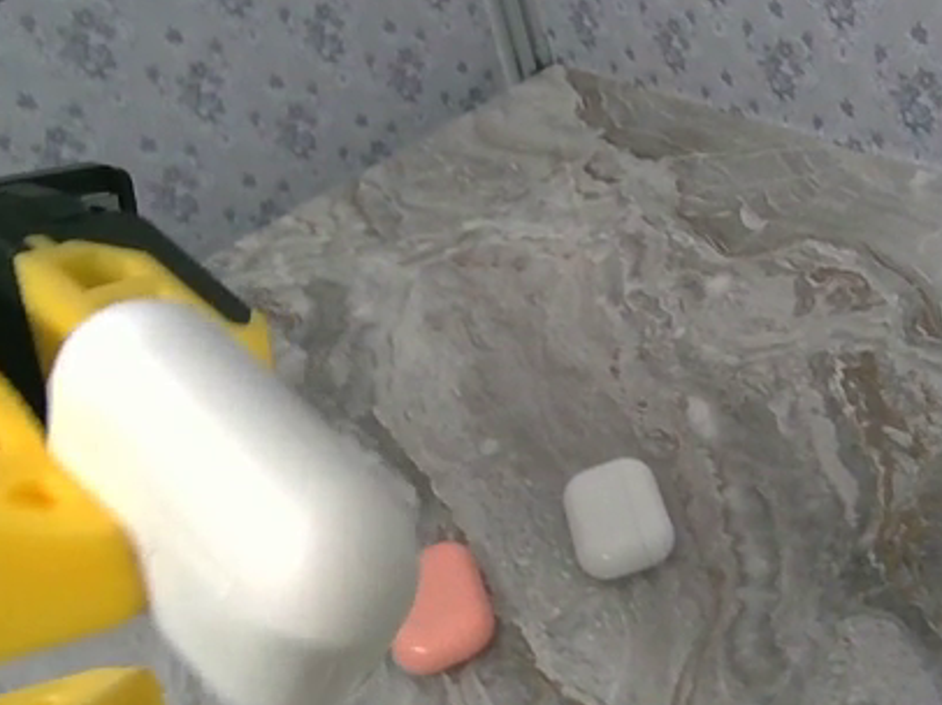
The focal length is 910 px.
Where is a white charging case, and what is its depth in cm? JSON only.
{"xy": [272, 532], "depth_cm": 10.6}
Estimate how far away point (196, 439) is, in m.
0.11
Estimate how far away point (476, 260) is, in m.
0.62
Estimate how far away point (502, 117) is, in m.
0.79
